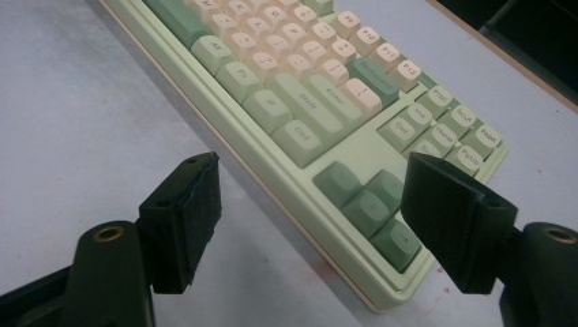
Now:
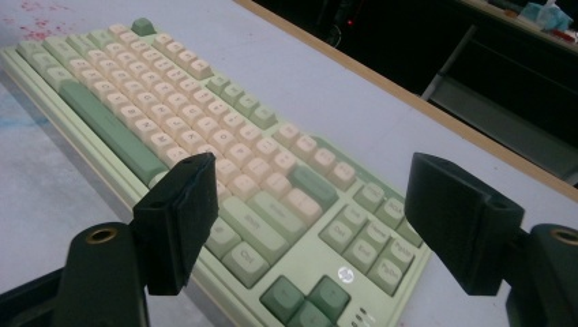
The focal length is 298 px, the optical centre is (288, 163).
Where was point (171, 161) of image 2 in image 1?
[216, 25]
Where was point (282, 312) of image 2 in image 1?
[338, 196]
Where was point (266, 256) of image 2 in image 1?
[322, 138]
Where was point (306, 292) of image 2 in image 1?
[363, 181]
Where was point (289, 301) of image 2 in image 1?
[348, 185]
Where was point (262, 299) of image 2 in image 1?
[315, 180]
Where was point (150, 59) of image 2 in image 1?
out of view
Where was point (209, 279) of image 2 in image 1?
[258, 154]
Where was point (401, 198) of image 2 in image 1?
[466, 111]
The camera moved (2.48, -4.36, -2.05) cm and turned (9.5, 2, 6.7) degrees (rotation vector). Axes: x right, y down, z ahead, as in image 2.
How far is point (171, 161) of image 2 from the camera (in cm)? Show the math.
Same point in image 1: (216, 25)
Lens distortion: small
Without the rotation = (216, 25) rotated by (-9.5, -2, -6.7) degrees = (197, 89)
Parallax in y = 89 - 161 = -72 px
Pixels from centre = 89 - 163 = -74 px
Depth = (focal length * move down - pixels from centre * move ahead) / parallax = (298 * (-4.36) - (-74) * (-2.05)) / (-72) = (-1299.28 - 151.7) / (-72) = -1450.98 / (-72) = 20.2 cm
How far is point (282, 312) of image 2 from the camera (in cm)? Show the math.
Same point in image 1: (338, 196)
Lens distortion: small
Without the rotation = (338, 196) rotated by (-9.5, -2, -6.7) degrees = (335, 241)
Parallax in y = 241 - 312 = -71 px
Pixels from centre = 241 - 163 = 78 px
Depth = (focal length * move down - pixels from centre * move ahead) / parallax = (298 * (-4.36) - 78 * (-2.05)) / (-71) = (-1299.28 - (-159.9)) / (-71) = -1139.38 / (-71) = 16.0 cm
